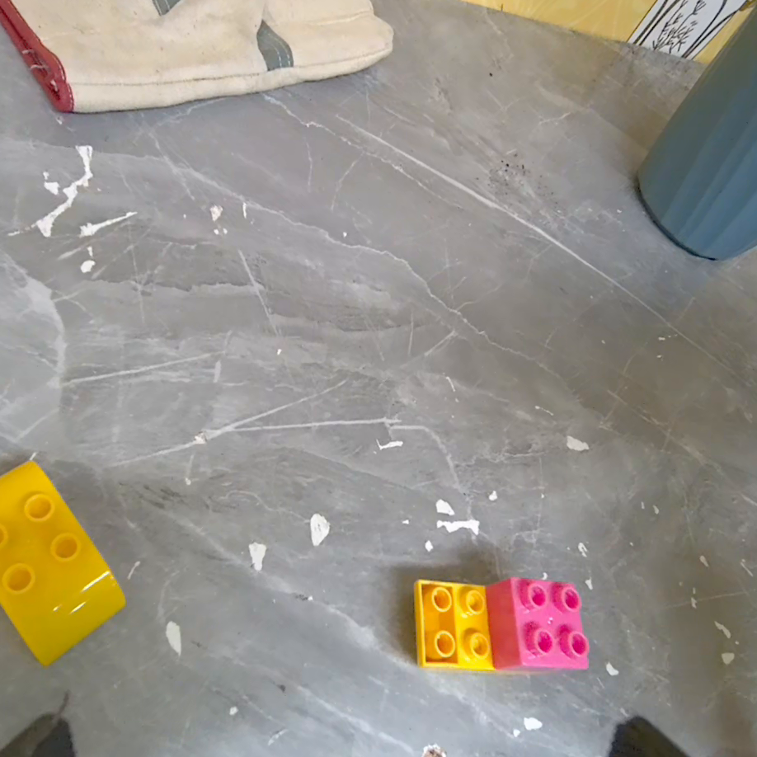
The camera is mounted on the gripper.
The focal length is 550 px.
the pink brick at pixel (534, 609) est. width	37 millimetres
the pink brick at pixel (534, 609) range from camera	216 millimetres
